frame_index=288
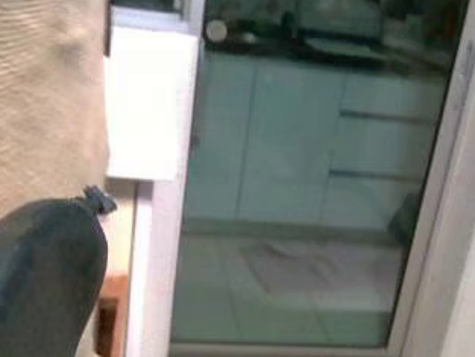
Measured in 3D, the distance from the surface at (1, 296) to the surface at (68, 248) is 2 centimetres.
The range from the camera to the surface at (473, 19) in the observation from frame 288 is 120 centimetres.
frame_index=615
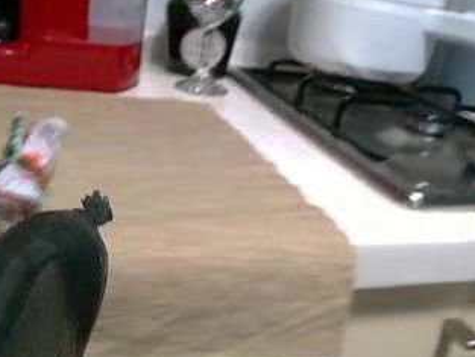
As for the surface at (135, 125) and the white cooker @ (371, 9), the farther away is the white cooker @ (371, 9).
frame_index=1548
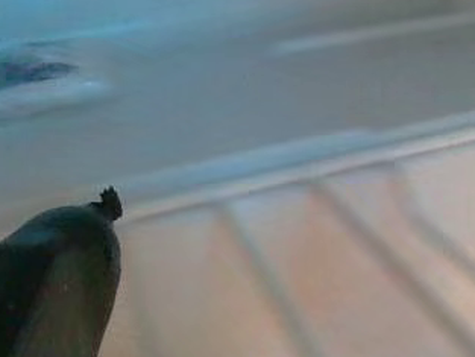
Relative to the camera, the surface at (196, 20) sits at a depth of 30 centimetres.
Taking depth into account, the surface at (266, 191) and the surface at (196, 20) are 14 centimetres apart.
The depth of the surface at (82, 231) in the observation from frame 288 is 9 centimetres.
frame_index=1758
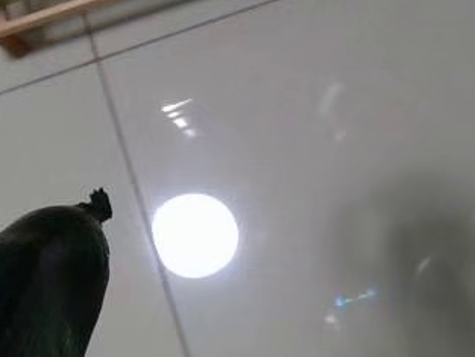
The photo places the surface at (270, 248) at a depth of 69 centimetres.
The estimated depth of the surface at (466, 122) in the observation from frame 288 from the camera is 125 centimetres.
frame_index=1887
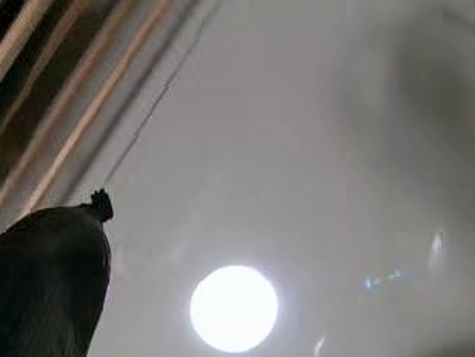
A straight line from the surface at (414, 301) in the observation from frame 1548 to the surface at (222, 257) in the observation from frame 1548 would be 5 centimetres long.
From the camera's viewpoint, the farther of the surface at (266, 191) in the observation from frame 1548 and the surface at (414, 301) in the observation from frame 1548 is the surface at (266, 191) in the observation from frame 1548.
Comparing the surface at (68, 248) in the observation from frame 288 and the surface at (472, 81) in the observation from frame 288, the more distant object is the surface at (472, 81) in the observation from frame 288.
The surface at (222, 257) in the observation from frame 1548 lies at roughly 16 centimetres from the camera.
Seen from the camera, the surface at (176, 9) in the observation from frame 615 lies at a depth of 74 centimetres.
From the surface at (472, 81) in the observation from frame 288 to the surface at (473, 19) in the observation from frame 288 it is 12 centimetres.
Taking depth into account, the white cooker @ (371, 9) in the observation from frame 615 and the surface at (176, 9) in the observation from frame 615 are 23 centimetres apart.
